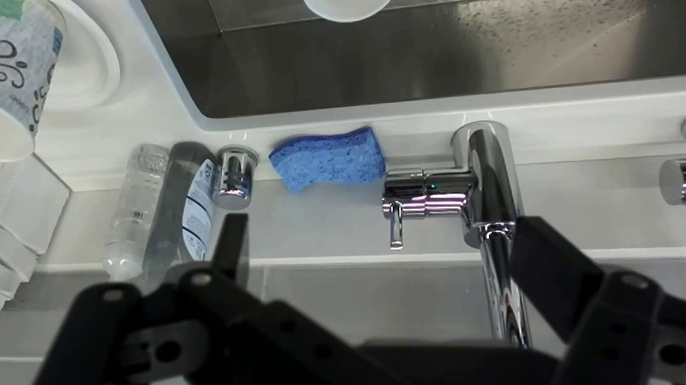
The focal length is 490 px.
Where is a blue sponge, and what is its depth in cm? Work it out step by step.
Pixel: (313, 159)
Endpoints: (275, 168), (380, 152)
Apparent size = sqrt((380 - 275)^2 + (168 - 152)^2) = 106 px
Physical size ≈ 10.8 cm
Distance = focal length * physical size / apparent size = 490 * 10.8 / 106 = 49.9 cm
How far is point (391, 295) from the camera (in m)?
0.48
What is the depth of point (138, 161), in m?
0.54
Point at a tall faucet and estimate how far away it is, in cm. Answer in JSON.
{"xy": [471, 191], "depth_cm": 43.6}
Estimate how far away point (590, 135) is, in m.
0.47
